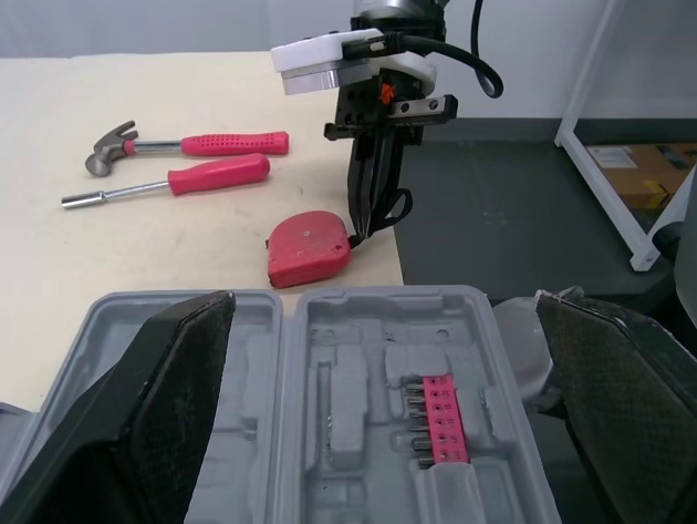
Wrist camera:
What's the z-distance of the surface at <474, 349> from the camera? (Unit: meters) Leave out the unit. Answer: 0.253
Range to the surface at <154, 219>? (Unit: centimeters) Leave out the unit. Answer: 35.1
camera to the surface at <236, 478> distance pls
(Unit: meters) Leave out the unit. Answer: 0.206
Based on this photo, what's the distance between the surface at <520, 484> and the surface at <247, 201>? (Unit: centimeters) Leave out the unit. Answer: 27.9
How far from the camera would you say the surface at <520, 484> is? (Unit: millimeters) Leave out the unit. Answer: 201
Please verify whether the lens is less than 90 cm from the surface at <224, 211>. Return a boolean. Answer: True
